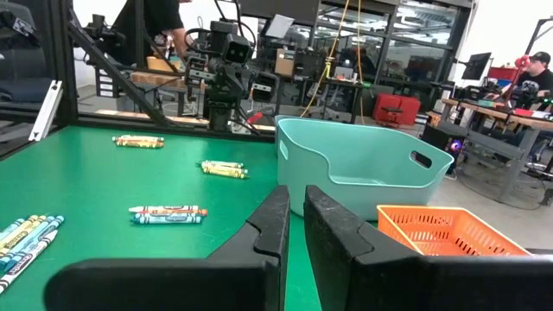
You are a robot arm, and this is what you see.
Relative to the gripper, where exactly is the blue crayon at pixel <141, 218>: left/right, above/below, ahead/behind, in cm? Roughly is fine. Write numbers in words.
Left nineteen centimetres, down sixteen centimetres, forward twenty-two centimetres
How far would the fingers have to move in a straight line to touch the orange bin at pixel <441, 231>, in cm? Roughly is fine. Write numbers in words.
Forty centimetres
